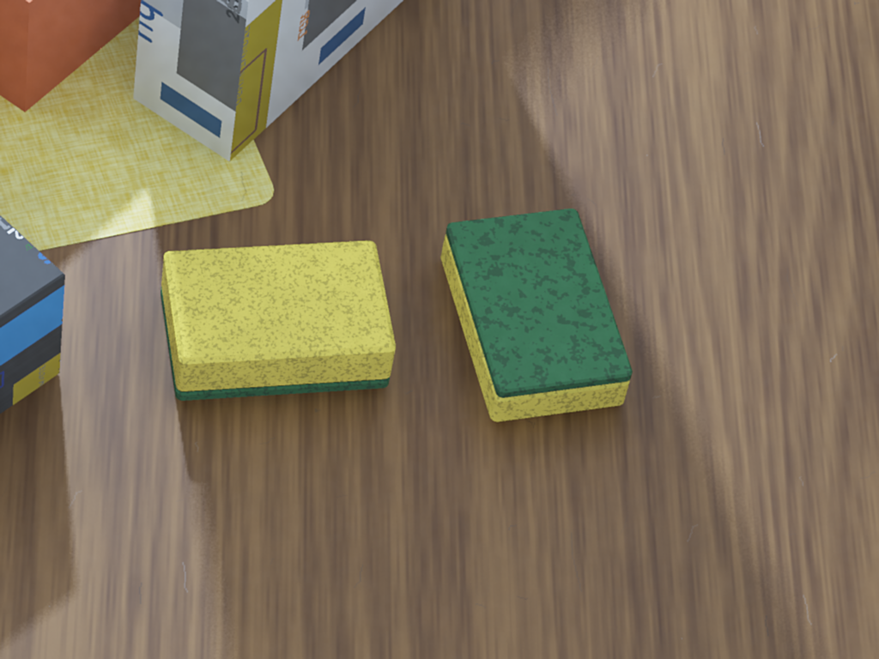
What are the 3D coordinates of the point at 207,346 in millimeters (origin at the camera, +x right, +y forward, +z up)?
(-100, 1425, -7)

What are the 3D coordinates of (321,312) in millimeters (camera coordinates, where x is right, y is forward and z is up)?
(-51, 1444, 7)

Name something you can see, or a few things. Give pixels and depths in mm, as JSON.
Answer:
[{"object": "sponge", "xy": [276, 320], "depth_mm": 1438}]

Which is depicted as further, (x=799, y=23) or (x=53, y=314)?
(x=799, y=23)

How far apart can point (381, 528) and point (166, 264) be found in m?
0.152

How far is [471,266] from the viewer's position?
1.476m

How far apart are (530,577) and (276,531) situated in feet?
0.359

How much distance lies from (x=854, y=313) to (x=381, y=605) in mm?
278

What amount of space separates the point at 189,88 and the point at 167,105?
2.3cm

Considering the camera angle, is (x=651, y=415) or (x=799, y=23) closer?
(x=651, y=415)

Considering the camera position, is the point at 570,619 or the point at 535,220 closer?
the point at 570,619

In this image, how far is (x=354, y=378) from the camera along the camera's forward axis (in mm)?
1450

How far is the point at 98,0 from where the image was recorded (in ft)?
5.006

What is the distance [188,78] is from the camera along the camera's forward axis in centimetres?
150.3

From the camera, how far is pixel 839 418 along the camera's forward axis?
148.2 cm

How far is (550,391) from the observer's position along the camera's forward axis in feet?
4.744

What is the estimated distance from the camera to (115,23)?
1555mm

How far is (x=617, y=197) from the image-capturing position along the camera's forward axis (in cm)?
154.3
